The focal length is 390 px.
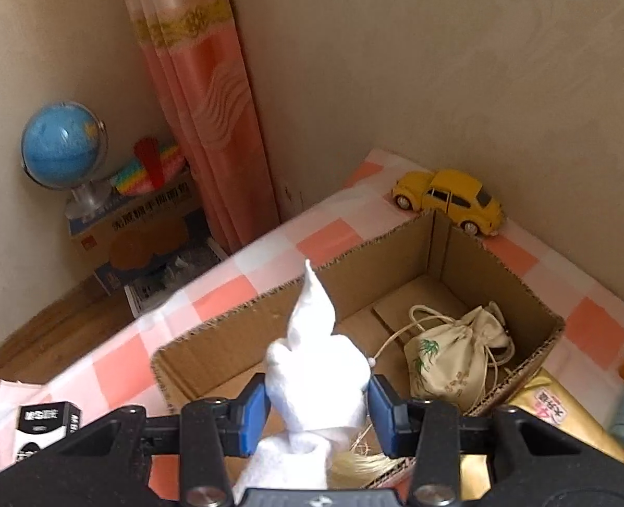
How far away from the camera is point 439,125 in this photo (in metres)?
0.395

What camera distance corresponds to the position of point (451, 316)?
0.942 ft

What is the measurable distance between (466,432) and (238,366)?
0.203m

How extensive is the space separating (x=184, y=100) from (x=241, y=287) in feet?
1.523

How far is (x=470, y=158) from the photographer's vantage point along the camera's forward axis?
0.380m

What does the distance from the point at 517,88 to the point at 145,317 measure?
0.397m

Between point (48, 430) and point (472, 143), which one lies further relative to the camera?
point (472, 143)

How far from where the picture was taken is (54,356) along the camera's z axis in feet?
3.299

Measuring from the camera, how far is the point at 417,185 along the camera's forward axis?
37.9 cm

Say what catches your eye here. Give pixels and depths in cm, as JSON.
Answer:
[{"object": "white pointed cloth", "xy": [317, 384], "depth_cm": 12.9}]

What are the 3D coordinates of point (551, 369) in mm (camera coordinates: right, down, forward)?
(182, 84, 245)

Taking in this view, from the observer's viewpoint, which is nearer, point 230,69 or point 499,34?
point 499,34

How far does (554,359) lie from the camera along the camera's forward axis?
0.821ft

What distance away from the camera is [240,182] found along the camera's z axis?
79.3 centimetres

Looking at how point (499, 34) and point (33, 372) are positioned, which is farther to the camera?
point (33, 372)

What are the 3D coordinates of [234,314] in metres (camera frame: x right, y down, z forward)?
(-0.049, 0.038, 0.240)

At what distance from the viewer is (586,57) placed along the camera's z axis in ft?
0.702

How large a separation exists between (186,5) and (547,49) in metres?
0.548
